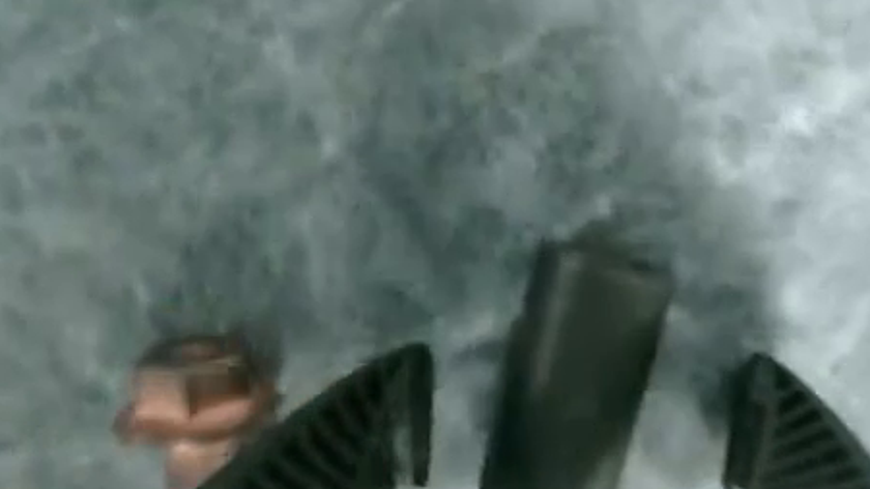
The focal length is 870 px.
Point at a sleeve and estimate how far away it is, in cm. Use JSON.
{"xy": [577, 412], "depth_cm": 11.1}
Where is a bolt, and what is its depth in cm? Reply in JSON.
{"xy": [192, 404], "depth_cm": 11.2}
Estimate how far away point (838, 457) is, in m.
0.096
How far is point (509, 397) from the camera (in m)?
0.114
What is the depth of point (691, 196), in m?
0.119
